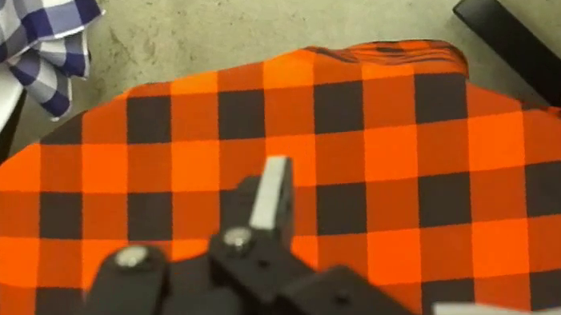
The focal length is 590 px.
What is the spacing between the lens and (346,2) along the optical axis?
4.145 ft

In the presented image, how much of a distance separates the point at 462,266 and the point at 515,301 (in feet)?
0.153

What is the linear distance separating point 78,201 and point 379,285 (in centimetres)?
27.4

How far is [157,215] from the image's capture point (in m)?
0.524

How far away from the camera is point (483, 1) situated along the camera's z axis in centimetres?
115.7

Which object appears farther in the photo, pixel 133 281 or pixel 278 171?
pixel 278 171

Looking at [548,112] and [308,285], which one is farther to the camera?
[548,112]

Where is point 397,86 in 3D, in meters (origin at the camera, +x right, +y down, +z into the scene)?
(0.094, -0.057, 0.464)

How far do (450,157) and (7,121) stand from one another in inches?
31.44

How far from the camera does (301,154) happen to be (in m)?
0.488

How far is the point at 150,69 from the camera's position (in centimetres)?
140.5

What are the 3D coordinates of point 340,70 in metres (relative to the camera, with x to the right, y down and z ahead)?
(0.050, -0.072, 0.478)

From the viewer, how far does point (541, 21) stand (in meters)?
1.151

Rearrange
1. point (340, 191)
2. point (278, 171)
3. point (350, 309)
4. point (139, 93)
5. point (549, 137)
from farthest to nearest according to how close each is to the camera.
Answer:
point (139, 93) > point (340, 191) > point (549, 137) > point (278, 171) > point (350, 309)

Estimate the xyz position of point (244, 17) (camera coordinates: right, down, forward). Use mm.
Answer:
(-81, -320, 1332)

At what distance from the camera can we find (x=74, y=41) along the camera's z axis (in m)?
0.974

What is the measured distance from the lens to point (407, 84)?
46.2cm

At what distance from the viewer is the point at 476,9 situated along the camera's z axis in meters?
1.161

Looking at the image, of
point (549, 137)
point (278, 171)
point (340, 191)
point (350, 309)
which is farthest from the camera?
point (340, 191)

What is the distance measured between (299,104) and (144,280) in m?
0.389

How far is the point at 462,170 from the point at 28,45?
0.707 meters

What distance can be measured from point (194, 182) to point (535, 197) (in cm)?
27.9

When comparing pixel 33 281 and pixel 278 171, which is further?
pixel 33 281
